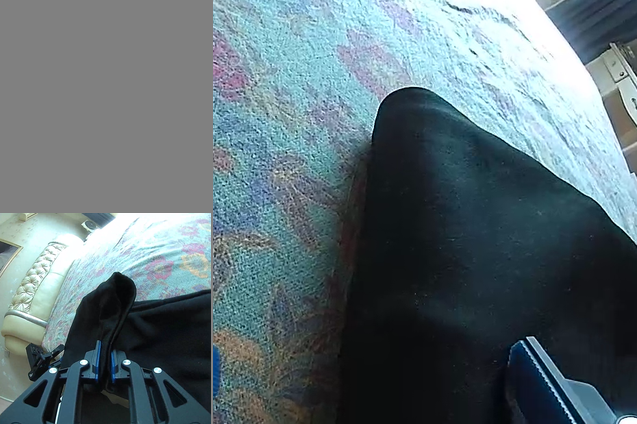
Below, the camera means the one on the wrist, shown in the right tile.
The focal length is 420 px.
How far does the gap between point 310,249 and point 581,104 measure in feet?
3.29

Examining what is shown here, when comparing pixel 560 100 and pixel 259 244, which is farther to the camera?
pixel 560 100

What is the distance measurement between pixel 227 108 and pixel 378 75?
0.435 feet

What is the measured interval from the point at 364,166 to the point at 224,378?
0.13 m

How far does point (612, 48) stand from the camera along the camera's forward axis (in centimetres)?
280.5

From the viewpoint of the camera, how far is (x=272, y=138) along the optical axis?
7.09 inches

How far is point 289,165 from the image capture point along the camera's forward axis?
0.18 meters

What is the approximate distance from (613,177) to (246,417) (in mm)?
971

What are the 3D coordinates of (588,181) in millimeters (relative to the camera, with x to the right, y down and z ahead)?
(276, -52, 670)

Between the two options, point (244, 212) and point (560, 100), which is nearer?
point (244, 212)

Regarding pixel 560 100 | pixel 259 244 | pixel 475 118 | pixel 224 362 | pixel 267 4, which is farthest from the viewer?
pixel 560 100

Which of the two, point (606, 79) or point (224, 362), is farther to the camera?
point (606, 79)

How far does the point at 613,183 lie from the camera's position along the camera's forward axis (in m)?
0.89

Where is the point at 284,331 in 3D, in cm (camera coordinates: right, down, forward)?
(-5.1, 4.4, 14.6)

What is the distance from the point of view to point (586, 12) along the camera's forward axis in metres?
2.72

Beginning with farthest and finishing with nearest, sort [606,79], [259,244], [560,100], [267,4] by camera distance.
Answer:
1. [606,79]
2. [560,100]
3. [267,4]
4. [259,244]

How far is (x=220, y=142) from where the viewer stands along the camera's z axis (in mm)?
157

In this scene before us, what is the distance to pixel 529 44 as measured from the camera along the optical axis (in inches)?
32.98

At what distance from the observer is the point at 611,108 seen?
2625 millimetres

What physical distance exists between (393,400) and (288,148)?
123mm

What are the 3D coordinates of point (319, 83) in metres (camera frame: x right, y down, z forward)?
(-0.057, -0.073, 0.224)

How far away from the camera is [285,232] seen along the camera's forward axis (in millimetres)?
164
